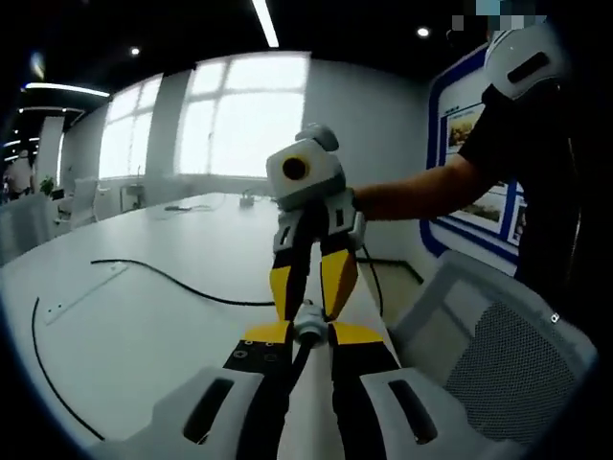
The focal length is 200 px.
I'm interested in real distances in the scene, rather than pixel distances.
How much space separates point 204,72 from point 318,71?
1.696 meters

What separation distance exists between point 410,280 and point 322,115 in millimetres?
2178

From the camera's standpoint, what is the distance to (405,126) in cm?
201.9

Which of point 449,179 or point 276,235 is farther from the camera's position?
point 449,179

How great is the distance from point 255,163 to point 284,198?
2.316m

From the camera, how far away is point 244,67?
197.1 centimetres

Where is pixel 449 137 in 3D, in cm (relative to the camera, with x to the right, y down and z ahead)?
(138.6, -93.5, 150.6)

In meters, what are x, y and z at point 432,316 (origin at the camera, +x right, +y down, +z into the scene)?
(0.182, 0.127, 0.244)

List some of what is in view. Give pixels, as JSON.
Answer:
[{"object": "grey mesh chair", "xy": [508, 335]}]

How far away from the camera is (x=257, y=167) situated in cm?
230.7

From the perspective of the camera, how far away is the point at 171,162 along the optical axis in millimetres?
2273

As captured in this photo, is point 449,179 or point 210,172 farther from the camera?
point 210,172

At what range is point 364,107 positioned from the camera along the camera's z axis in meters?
2.017

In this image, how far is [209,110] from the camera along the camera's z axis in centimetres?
213.7

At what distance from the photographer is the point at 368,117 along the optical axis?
2.043 m

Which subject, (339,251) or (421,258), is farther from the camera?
(421,258)

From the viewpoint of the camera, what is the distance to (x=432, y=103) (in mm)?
1716

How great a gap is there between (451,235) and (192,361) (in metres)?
2.001
